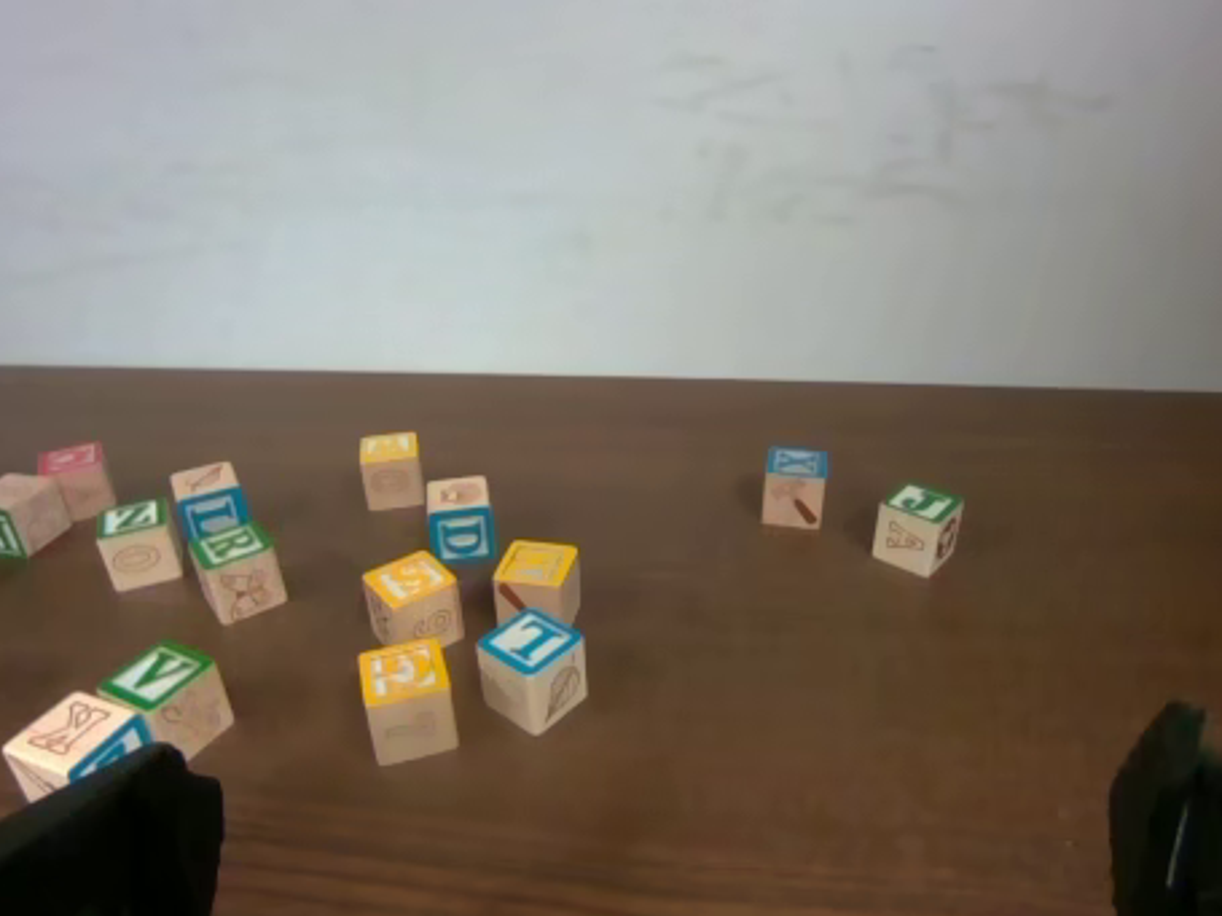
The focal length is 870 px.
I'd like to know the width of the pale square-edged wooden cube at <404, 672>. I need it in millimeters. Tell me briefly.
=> 30 mm or so.
